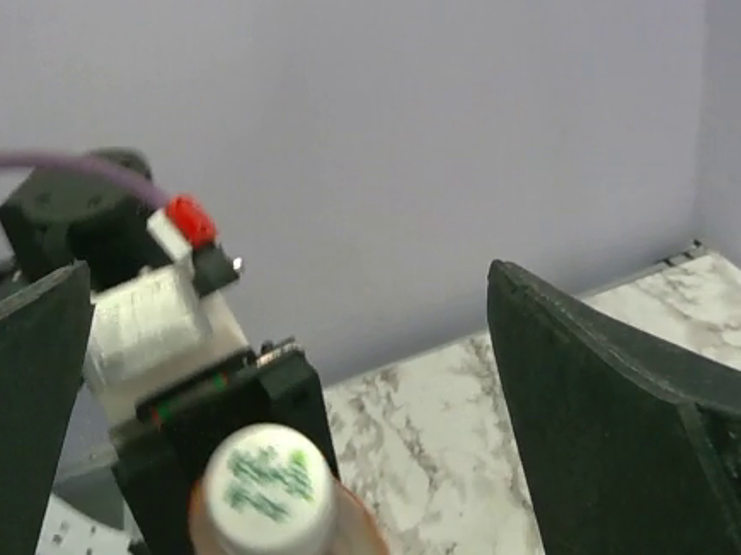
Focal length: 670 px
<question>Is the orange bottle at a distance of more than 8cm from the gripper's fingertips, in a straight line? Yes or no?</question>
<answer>No.</answer>
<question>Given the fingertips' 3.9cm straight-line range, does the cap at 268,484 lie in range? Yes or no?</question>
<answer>No.</answer>
